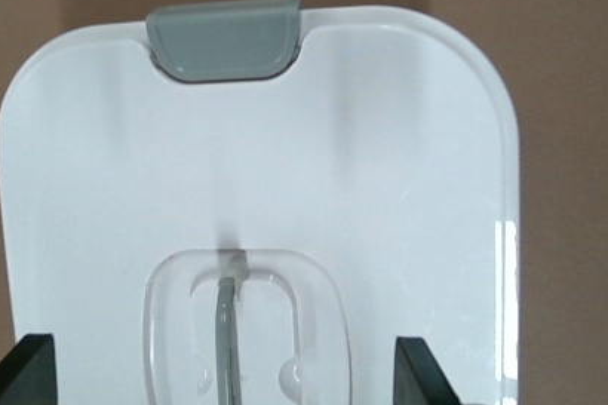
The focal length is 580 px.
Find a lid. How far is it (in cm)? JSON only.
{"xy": [405, 174], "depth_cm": 23.6}
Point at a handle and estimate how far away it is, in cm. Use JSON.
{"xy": [229, 367], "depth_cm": 25.8}
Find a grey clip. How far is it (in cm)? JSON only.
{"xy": [224, 42], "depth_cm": 23.6}
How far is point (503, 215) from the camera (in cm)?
23.2
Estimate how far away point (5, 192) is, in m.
0.273
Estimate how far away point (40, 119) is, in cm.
26.2
